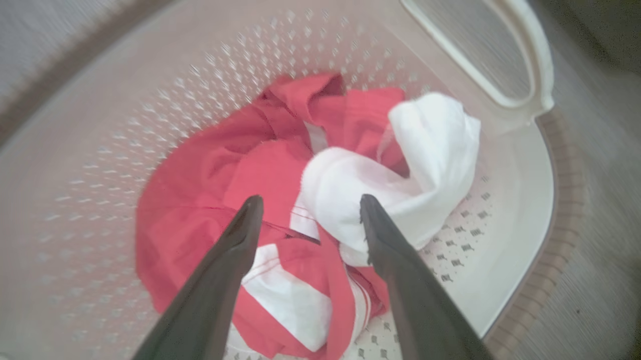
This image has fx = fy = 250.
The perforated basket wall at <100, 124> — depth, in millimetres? 137 mm
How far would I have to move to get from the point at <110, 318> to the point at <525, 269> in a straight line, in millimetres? 274 mm
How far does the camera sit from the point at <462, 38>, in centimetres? 31.9 cm
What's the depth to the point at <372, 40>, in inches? 6.1 in
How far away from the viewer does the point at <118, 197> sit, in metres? 0.182 m
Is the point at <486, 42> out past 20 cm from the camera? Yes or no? yes
